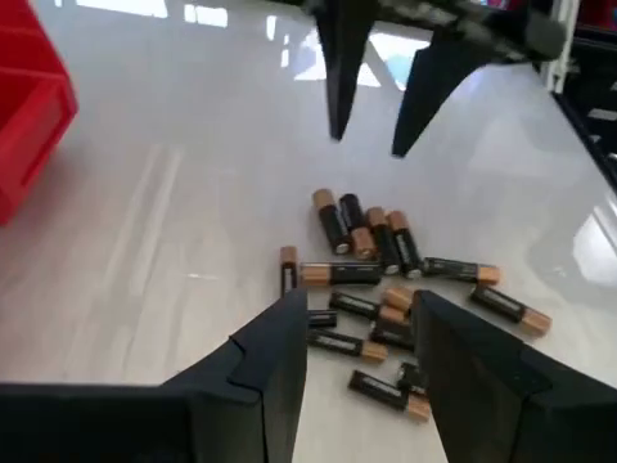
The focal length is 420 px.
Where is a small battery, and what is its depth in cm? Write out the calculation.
Position in the image: (458, 270)
Endpoints: (424, 265), (499, 276)
Size in pixels = √((499 − 424)² + (276 − 265)²) = 76 px
Actual size ≈ 5.0 cm
Distance from the camera = focal length × actual size ÷ size in pixels = 420 × 5.0 ÷ 76 = 27.6 cm
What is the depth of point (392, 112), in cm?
38.4
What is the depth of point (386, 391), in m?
0.207
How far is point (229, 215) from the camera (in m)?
0.274
